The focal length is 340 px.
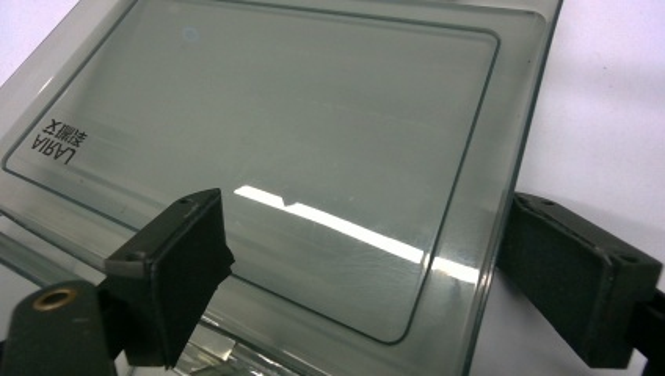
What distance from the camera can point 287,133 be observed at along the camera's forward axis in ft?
0.378

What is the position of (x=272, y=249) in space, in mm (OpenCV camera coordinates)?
(-18, 19, 101)

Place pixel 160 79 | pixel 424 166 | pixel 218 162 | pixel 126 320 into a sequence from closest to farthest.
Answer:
1. pixel 126 320
2. pixel 424 166
3. pixel 218 162
4. pixel 160 79

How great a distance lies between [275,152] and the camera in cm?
11.4

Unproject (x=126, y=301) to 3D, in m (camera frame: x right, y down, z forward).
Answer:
(-0.037, 0.021, 0.061)

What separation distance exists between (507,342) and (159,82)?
0.165 meters

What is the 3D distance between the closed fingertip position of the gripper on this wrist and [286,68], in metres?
0.060

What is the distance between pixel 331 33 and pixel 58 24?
0.542 ft

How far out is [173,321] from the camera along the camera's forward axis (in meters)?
0.065

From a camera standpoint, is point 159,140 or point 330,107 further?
point 159,140

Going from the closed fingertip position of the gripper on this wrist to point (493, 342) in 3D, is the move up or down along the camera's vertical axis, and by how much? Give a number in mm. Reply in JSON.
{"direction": "down", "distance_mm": 37}

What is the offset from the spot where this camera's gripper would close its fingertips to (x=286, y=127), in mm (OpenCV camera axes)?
(-24, -27, 5)

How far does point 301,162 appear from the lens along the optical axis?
4.26 inches

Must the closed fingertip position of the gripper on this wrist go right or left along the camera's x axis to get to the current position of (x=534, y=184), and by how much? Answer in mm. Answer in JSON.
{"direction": "right", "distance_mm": 52}

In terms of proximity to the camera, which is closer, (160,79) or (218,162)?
(218,162)

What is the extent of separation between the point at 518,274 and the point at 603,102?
2.58 inches

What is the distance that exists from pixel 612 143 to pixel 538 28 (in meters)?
0.045

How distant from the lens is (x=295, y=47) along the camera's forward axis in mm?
131

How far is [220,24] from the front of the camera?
15.1cm

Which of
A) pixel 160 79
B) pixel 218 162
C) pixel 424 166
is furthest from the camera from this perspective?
pixel 160 79

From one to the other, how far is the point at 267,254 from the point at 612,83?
0.119 m

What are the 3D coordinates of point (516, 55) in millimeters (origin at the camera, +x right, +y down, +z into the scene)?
(63, -45, 115)

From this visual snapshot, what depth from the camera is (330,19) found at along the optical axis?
13.0cm

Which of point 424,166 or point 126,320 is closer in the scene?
point 126,320

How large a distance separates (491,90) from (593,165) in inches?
1.52

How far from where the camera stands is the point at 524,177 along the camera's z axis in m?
0.102

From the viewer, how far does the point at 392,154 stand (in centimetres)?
10.0
